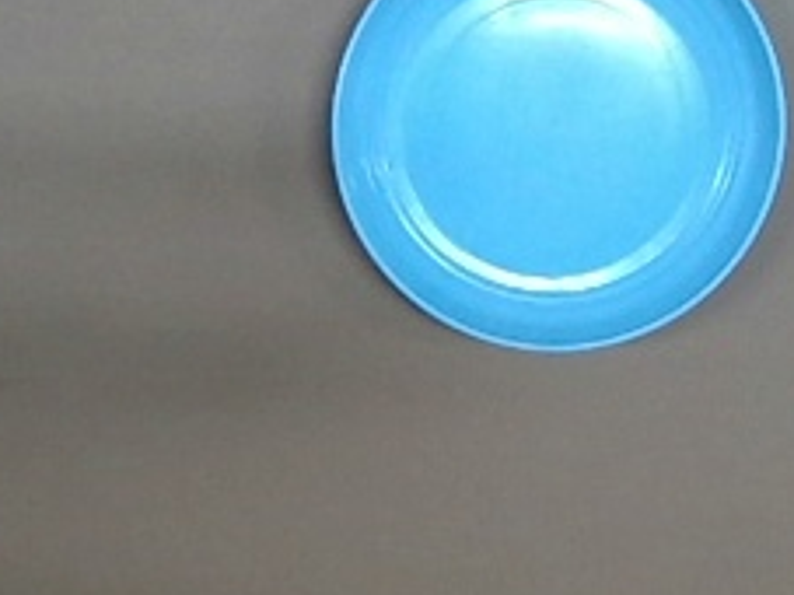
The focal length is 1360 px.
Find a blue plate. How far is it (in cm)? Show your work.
Pixel: (557, 92)
Edge pixels: (334, 126), (785, 126)
Size in pixels = 785 − 334 = 451 px
True size ≈ 19.7 cm
Depth = focal length × true size / size in pixels = 1360 × 19.7 / 451 = 59.4 cm
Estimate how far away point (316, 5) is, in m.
0.602
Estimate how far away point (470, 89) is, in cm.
60.4
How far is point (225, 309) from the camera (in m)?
0.624
